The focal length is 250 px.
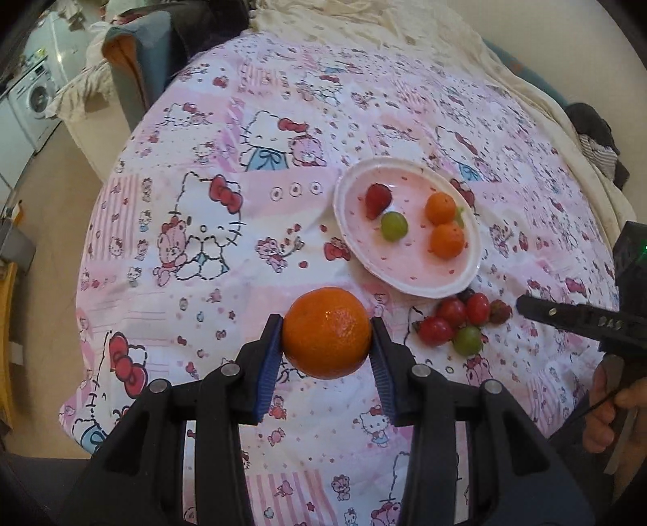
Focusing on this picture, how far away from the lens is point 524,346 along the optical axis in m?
0.230

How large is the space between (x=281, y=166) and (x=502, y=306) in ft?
1.042

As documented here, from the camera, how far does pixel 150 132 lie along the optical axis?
0.778ft

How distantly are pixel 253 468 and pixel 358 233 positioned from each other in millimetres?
254

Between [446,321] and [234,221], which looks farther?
[234,221]

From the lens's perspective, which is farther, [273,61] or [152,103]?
[273,61]

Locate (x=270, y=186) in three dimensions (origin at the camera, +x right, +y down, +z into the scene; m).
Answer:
(-0.061, -0.087, 0.273)

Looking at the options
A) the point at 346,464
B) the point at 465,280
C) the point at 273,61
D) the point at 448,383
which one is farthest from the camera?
the point at 273,61

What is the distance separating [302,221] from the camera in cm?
26.4

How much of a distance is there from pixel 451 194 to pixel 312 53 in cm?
56.2

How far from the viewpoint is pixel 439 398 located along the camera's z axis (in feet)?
0.203

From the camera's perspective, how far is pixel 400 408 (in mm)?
64

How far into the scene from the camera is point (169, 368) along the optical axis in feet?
0.548

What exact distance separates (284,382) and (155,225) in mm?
208

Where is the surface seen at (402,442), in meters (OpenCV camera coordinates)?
(0.065, 0.148, 0.160)

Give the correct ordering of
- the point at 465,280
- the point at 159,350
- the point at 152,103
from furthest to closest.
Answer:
the point at 152,103 → the point at 465,280 → the point at 159,350

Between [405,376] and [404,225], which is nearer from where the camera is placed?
[405,376]

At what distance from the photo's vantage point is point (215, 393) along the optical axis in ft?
0.209

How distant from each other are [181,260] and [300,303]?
0.174 meters

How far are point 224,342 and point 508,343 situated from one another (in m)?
0.314

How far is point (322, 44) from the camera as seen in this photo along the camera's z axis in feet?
1.896

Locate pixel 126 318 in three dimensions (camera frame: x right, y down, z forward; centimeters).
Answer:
(-17.5, 5.0, 16.8)

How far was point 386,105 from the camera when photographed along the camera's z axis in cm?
40.3
